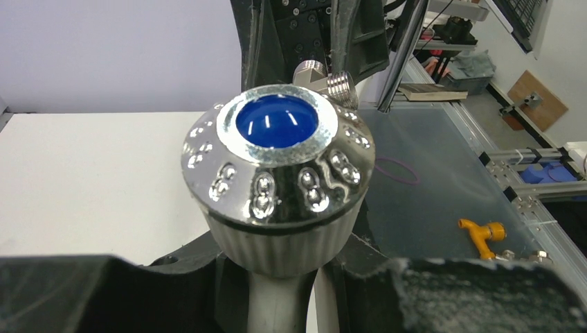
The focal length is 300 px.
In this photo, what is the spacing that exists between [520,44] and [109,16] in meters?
0.847

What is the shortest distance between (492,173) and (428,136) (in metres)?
0.190

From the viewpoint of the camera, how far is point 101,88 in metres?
0.781

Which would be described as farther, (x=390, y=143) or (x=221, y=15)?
(x=390, y=143)

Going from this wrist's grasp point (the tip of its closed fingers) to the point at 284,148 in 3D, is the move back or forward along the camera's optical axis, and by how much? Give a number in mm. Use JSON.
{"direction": "back", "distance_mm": 81}

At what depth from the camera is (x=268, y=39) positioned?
0.738 feet

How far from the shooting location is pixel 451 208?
2.280 feet

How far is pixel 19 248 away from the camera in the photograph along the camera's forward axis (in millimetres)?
532

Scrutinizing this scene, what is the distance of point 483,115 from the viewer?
2.405 meters

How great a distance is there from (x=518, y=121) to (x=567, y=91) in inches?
14.54

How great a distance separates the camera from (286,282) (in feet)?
0.273

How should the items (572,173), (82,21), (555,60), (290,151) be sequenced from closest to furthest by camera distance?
(290,151) < (82,21) < (572,173) < (555,60)

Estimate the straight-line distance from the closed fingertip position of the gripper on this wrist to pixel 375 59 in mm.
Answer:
131

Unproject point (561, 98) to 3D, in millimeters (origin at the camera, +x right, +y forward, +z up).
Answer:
(1839, 2072, 499)

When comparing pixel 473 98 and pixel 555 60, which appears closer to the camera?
pixel 555 60

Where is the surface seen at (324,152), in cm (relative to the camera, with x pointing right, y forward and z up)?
(0.6, 6.4, 0.4)

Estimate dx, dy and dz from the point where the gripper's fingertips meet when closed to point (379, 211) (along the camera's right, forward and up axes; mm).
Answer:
(187, 517, -75)

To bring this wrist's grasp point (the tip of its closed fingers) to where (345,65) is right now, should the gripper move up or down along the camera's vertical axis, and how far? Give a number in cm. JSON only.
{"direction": "up", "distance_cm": 7.6}

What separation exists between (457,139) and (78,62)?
40.34 inches

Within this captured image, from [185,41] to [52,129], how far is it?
15.35 inches

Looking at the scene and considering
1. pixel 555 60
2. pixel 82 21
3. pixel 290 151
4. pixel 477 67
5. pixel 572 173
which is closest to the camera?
pixel 290 151

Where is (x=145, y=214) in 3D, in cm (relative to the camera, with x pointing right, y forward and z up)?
(-30.8, 60.2, -9.0)

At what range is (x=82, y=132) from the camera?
2.380 feet

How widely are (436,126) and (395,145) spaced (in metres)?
0.180

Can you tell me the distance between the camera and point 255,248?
0.064 m

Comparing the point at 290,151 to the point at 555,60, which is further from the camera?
the point at 555,60

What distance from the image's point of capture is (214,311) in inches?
2.45
